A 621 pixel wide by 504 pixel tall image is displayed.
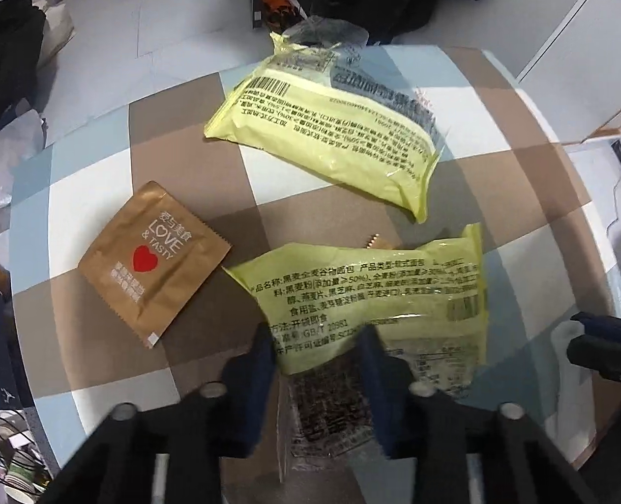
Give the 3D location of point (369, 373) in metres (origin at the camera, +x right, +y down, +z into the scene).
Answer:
(0.020, 0.041, 0.094)

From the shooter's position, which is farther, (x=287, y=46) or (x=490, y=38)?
(x=490, y=38)

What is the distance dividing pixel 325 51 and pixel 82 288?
0.198 m

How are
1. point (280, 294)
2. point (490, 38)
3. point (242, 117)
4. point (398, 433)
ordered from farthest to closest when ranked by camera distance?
point (490, 38) > point (242, 117) > point (280, 294) > point (398, 433)

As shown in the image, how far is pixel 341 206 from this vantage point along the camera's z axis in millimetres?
152

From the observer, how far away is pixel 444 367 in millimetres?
122

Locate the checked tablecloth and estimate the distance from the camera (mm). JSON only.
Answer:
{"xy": [365, 490], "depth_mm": 113}

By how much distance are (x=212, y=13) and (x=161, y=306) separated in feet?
3.849

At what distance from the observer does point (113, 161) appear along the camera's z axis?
14.3 cm

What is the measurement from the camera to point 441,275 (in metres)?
0.124

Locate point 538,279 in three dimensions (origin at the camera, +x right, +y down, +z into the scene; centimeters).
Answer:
(14.9, 1.7, 15.6)

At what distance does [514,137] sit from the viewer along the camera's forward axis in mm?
186

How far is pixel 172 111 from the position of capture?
15.6 centimetres

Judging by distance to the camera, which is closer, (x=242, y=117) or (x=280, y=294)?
(x=280, y=294)

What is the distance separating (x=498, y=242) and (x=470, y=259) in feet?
0.166

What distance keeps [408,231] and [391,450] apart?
0.112 meters

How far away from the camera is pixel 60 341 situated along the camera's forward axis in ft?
0.370

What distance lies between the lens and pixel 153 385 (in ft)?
0.381
